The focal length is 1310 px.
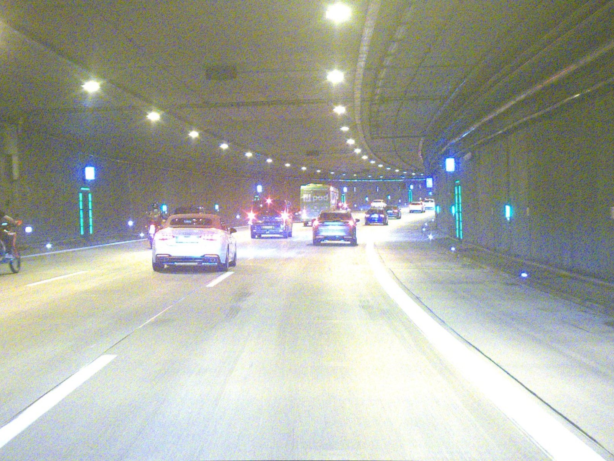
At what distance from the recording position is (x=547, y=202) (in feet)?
103

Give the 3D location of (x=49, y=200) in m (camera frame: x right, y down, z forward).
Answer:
(-9.62, -1.12, 49.10)

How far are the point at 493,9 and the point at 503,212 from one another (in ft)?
54.7

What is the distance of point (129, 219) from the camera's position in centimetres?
6434

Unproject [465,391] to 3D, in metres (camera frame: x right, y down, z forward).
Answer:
(1.32, 1.33, 10.98)

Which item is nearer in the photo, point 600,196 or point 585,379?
point 585,379

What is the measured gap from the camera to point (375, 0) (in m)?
23.1

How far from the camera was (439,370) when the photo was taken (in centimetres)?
1237

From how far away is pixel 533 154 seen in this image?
3362 centimetres

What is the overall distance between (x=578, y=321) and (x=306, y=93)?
2460 cm

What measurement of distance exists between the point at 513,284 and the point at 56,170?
27.8 m

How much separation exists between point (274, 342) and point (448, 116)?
3900 centimetres

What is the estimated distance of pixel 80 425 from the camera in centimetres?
911

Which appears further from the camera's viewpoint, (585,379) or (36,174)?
(36,174)

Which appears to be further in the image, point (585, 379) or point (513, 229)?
point (513, 229)

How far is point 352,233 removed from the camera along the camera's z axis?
5278 centimetres

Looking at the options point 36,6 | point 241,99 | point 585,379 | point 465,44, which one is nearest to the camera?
point 585,379

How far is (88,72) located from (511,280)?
1246 cm

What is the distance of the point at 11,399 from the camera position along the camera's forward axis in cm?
1020

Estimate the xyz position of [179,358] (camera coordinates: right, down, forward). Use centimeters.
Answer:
(-129, 128, 1332)

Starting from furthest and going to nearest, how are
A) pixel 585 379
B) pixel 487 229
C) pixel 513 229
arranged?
pixel 487 229 > pixel 513 229 > pixel 585 379

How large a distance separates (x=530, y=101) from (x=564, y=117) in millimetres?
1787

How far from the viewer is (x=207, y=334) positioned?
1581cm
